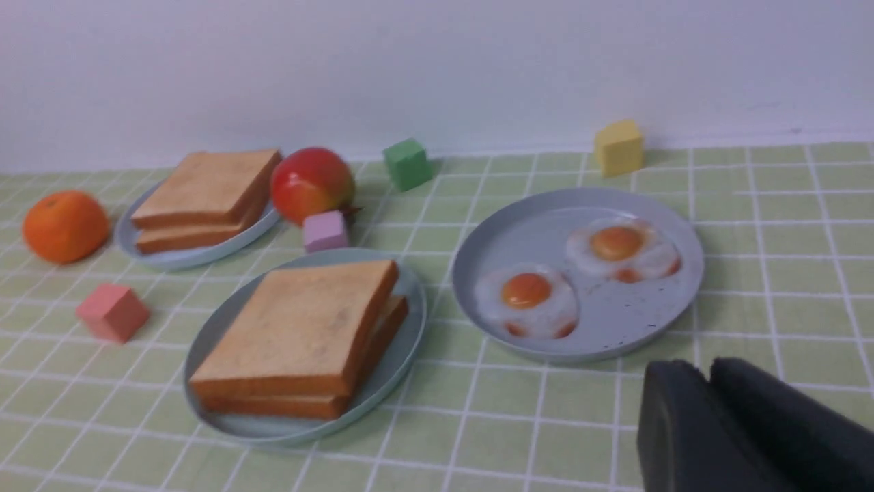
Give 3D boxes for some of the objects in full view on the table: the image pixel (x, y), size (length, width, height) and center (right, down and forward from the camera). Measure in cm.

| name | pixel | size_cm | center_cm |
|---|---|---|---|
| round gray plate | [616, 318] | [18.3, 17.2, 1.9] | [10.4, 1.5, 48.0] |

